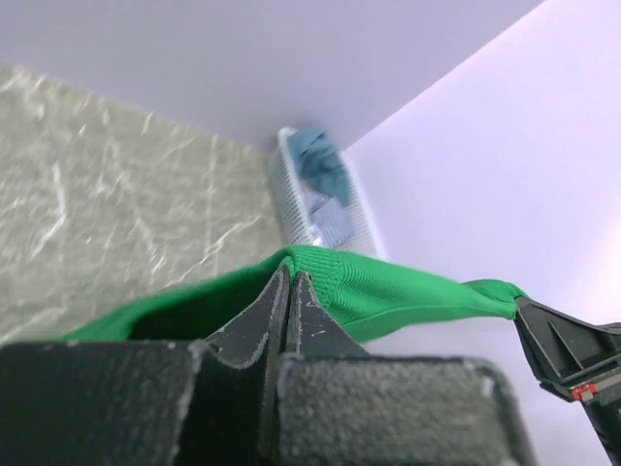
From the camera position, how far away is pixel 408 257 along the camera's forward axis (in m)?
0.902

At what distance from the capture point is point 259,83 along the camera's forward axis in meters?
0.752

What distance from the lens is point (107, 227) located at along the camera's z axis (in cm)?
57.4

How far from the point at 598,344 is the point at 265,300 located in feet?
1.221

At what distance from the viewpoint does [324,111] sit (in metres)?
0.881

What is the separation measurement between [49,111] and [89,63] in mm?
102

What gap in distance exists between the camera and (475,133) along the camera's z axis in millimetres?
820

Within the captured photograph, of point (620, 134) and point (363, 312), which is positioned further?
point (620, 134)

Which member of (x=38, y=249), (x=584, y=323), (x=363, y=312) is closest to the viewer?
(x=363, y=312)

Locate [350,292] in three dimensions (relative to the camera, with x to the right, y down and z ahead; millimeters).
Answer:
(19, 27, 177)

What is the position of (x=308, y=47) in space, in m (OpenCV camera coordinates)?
(-0.002, -0.350, 0.703)

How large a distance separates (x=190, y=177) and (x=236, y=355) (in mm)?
718

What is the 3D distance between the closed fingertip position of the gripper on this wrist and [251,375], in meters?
0.101

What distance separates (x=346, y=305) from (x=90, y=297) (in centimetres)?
46.5

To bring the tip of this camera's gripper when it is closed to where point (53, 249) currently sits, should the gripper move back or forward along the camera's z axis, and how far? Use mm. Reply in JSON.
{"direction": "forward", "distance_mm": 356}

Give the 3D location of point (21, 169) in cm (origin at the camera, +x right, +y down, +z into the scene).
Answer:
(-39.9, -9.2, 52.1)

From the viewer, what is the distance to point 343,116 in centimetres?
91.5

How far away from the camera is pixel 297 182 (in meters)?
0.825

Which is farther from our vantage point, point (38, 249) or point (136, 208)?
point (136, 208)

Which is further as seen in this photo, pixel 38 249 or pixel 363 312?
pixel 38 249

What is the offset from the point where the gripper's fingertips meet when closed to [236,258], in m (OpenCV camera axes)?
(-0.135, 0.027, 0.585)

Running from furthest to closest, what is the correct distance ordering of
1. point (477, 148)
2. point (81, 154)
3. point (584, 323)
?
point (477, 148) → point (81, 154) → point (584, 323)

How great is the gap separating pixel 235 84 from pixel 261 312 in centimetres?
72.3

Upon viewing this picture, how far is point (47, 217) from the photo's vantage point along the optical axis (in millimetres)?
517

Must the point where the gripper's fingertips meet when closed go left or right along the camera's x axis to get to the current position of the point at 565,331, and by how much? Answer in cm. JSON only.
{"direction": "right", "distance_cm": 24.3}

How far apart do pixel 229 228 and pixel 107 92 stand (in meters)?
0.327

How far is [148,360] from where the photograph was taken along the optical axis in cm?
3.3
